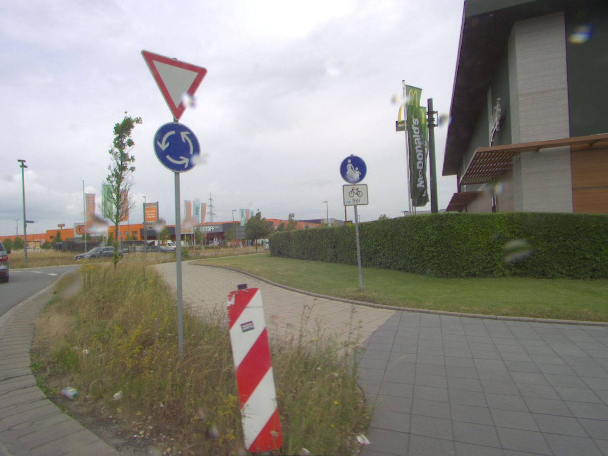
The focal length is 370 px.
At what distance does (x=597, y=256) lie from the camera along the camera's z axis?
28.9 ft

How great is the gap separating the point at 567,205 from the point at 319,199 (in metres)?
10.9

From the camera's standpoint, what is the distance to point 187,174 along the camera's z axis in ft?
16.2

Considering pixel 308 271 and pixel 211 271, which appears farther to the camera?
pixel 211 271

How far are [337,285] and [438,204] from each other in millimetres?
49120

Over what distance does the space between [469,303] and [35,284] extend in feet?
41.9

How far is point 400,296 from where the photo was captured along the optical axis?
25.2 ft

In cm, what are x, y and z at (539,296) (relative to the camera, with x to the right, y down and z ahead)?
(437, 124, 709)

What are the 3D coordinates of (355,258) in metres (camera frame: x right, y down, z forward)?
(1.99, 1.15, 14.51)

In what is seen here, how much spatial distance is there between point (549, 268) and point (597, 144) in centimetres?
744

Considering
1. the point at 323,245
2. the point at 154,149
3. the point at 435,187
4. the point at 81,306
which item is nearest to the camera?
the point at 154,149

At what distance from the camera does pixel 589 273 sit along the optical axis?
29.0ft

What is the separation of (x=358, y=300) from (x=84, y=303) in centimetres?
549

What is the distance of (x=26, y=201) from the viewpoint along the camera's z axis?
2540cm

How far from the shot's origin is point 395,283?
963 centimetres

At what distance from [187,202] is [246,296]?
219ft

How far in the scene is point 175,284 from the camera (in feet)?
37.5

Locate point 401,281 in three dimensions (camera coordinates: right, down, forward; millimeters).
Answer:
(2582, 1377, 9994)

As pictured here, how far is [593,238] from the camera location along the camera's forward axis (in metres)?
8.78

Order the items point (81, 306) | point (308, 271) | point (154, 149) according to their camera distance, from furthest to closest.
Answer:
1. point (308, 271)
2. point (81, 306)
3. point (154, 149)

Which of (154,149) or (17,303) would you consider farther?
(17,303)

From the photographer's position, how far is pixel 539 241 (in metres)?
9.23

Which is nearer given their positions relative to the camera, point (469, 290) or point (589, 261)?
point (469, 290)
